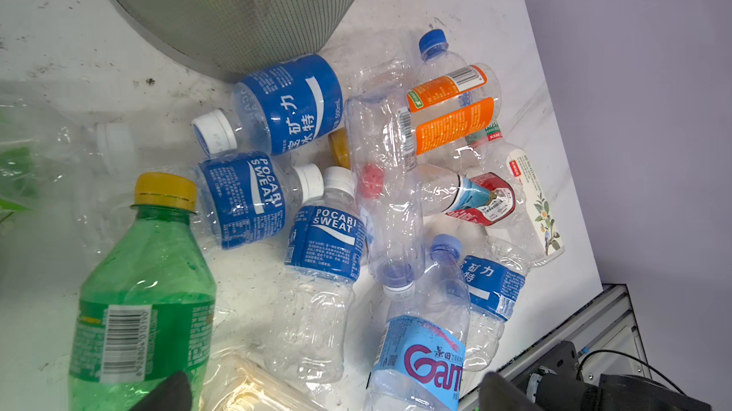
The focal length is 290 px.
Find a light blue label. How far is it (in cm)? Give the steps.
Position in the image: (494, 284)
Endpoints: (478, 306), (499, 264)
Span in the image = √((499 - 478)² + (306 - 264)²) = 47 px
True span ≈ 4.7 cm
Distance from the camera = focal length × true span / span in the image = 290 × 4.7 / 47 = 29.0 cm
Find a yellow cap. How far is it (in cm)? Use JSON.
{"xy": [164, 190], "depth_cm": 15.1}
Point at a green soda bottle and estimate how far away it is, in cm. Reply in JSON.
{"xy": [147, 292], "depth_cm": 13.3}
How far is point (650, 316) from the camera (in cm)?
50.8
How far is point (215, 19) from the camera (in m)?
0.202
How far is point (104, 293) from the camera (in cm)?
13.0
